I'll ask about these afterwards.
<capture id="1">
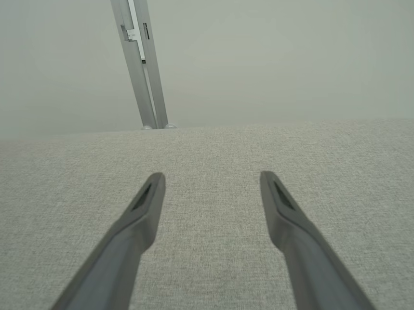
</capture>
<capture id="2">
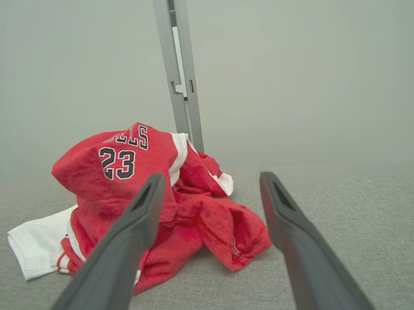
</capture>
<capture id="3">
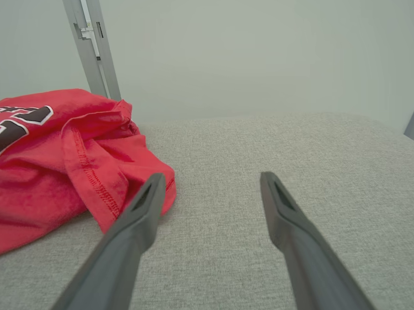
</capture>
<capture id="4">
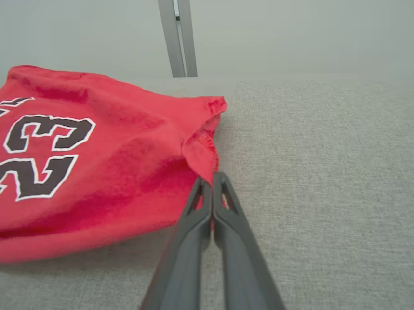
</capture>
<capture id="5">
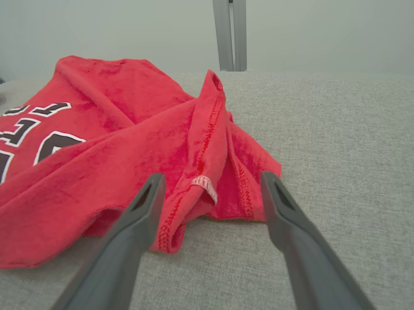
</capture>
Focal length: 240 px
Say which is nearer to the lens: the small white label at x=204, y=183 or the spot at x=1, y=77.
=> small white label at x=204, y=183
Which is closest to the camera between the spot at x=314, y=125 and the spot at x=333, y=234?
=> spot at x=333, y=234
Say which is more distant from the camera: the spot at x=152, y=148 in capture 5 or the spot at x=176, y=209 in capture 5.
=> spot at x=152, y=148 in capture 5
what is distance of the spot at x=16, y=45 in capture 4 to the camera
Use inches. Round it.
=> 28
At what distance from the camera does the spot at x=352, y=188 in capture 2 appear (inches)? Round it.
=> 14
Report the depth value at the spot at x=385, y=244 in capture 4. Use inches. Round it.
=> 6
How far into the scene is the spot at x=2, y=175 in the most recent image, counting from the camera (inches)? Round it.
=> 7
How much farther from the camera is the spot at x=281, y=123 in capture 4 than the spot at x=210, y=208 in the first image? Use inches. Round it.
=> 2
